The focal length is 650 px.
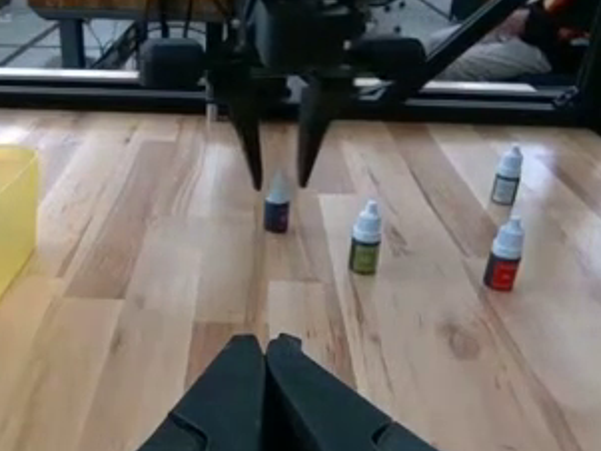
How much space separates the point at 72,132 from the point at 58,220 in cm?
22.4

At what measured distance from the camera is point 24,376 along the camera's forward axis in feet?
1.034

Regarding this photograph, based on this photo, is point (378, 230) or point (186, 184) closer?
point (378, 230)

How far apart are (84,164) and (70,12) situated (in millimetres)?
1158

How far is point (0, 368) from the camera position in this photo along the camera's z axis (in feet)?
1.046

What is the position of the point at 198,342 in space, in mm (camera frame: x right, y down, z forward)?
(-57, 65, 353)

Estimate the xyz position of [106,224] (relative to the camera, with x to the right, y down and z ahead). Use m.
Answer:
(-0.148, -0.001, 0.480)

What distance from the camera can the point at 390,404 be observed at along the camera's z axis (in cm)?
32.4

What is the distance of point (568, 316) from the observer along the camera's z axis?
0.416 meters

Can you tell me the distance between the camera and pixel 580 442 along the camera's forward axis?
31.5 cm

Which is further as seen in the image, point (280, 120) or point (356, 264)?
point (280, 120)

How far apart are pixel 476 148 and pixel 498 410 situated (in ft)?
1.369

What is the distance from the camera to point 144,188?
54.5 centimetres

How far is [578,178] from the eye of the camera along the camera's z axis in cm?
64.2

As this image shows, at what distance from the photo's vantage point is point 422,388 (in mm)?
336

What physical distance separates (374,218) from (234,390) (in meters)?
0.353

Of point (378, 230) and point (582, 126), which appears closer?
point (378, 230)

